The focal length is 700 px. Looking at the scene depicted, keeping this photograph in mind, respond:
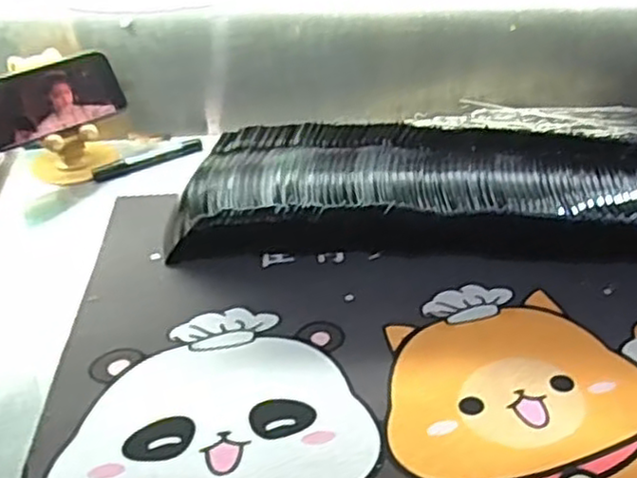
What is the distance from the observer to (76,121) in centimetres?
93.2

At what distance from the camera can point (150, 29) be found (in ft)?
3.111

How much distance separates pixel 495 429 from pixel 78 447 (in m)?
0.341

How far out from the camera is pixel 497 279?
74.3 cm

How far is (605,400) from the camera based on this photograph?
0.600 meters

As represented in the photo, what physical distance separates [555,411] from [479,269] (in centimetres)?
20.3

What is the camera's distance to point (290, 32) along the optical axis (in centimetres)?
94.1

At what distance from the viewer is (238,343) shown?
27.67 inches

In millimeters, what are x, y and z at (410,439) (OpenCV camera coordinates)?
(80, 170, 593)

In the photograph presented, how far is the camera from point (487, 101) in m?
1.001

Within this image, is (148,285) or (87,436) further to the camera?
(148,285)

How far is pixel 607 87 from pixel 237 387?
0.764 meters

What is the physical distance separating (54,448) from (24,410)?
0.181 ft

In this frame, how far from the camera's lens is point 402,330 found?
27.45 inches

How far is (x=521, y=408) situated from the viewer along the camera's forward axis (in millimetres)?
607

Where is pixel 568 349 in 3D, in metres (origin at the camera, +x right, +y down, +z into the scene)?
(0.245, 0.108, 0.654)

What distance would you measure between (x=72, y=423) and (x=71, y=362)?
6.9 centimetres

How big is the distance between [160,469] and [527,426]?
302 mm

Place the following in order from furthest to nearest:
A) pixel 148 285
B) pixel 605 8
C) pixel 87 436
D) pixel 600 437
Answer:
1. pixel 605 8
2. pixel 148 285
3. pixel 87 436
4. pixel 600 437

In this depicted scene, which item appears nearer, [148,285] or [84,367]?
[84,367]

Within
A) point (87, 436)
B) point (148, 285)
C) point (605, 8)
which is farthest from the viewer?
point (605, 8)

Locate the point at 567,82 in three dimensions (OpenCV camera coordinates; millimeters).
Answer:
(383, -242, 1029)

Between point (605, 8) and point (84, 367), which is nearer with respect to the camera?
point (84, 367)
